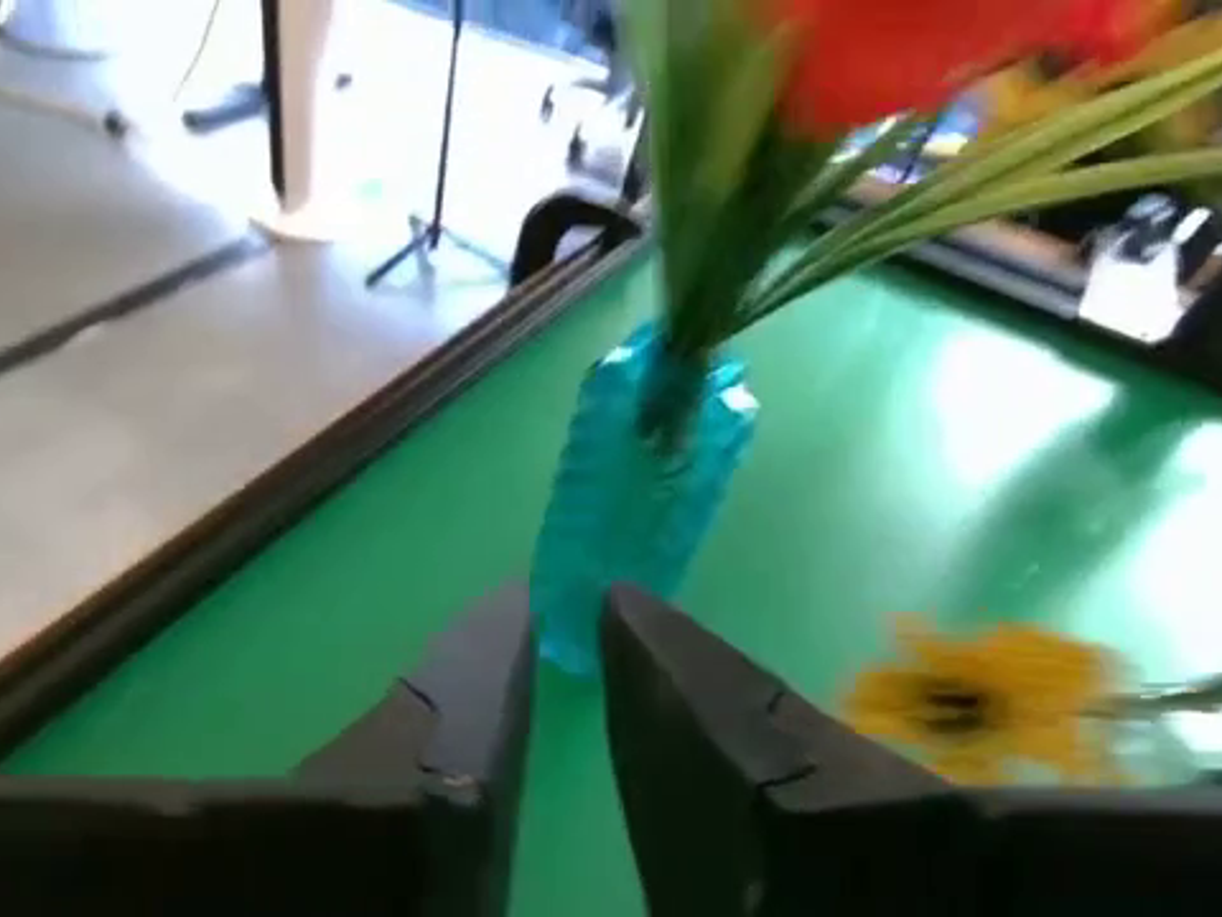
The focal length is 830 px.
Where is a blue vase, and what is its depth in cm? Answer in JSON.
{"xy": [660, 429], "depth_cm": 23.6}
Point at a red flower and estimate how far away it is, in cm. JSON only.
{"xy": [892, 54], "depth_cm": 14.0}
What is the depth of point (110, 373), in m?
1.938
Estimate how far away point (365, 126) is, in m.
3.233
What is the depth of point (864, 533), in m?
0.404
